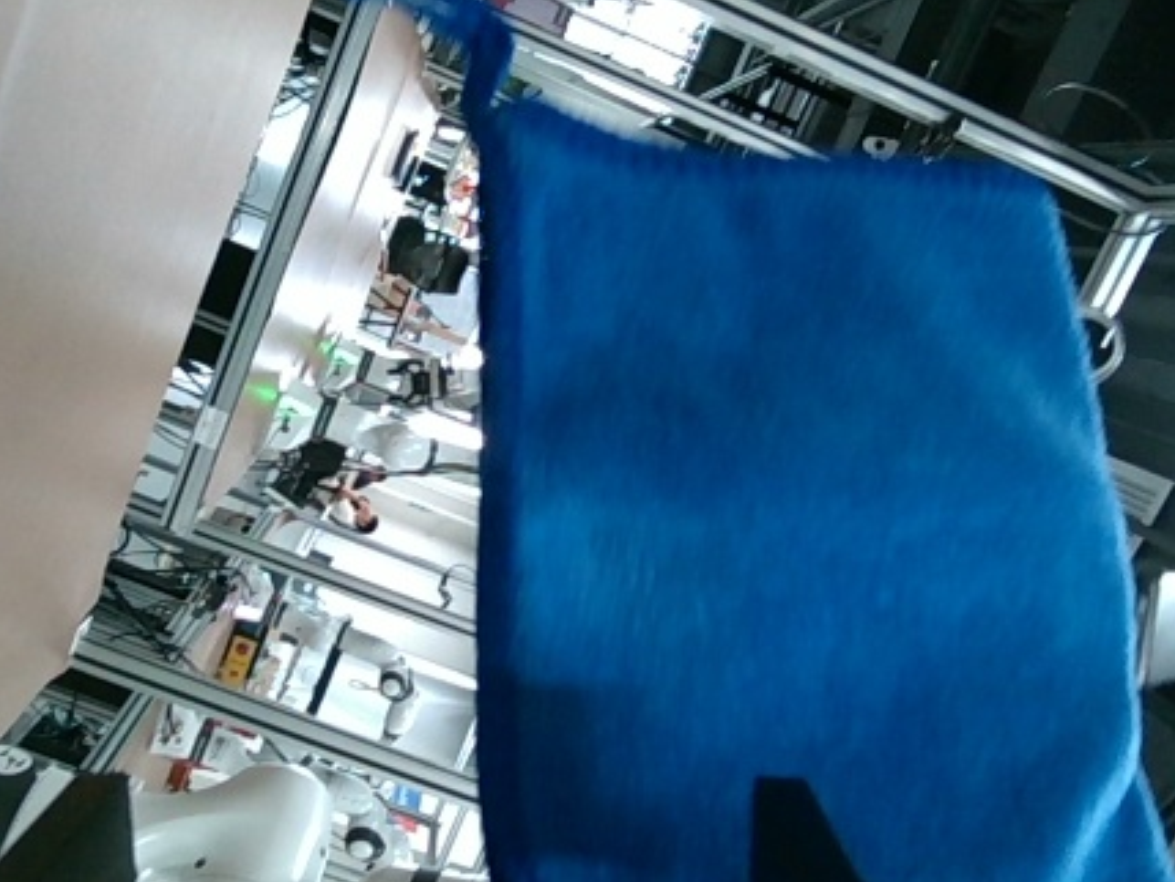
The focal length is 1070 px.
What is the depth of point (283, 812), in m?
0.88
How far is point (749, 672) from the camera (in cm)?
17.0
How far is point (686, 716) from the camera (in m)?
0.17
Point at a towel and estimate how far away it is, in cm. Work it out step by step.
Position in the image: (803, 590)
Opposite edges: (479, 538), (1110, 460)
Size in the image = sqrt((1110 - 479)^2 + (538 - 460)^2) = 636 px
Real size: about 11.3 cm
Depth = focal length * real size / size in the image = 1070 * 11.3 / 636 = 19.0 cm
